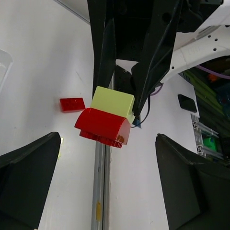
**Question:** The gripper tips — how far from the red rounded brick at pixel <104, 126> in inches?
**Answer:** around 0.7 inches

